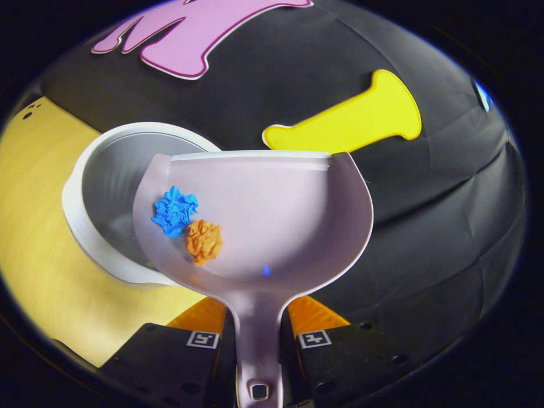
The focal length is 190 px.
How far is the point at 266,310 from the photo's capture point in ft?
0.33

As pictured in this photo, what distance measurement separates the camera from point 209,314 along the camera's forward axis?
8.8cm

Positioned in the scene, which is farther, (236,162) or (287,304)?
(236,162)

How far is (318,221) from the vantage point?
166mm

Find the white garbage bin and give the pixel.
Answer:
[92,227]

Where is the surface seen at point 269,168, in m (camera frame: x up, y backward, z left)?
(0.040, -0.176, 0.002)

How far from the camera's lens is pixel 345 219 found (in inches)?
6.21

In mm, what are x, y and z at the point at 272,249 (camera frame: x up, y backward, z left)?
(-45, -154, -1)

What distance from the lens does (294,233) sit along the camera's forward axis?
0.529ft

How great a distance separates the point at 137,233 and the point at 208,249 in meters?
0.06

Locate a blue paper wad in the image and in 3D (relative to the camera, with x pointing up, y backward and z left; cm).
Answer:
(174, 210), at (-0.6, -14.7, 8.8)

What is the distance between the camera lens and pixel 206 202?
163 mm

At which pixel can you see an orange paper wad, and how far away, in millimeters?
(204, 241), 141 millimeters

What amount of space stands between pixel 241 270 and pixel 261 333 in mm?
69

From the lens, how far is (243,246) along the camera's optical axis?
15.3cm

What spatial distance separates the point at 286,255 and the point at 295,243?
0.01 meters

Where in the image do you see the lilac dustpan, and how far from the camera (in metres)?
(284, 221), 0.164 metres

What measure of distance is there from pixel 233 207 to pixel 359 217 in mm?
114

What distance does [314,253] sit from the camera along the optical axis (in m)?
0.15

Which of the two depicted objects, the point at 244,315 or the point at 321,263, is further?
the point at 321,263
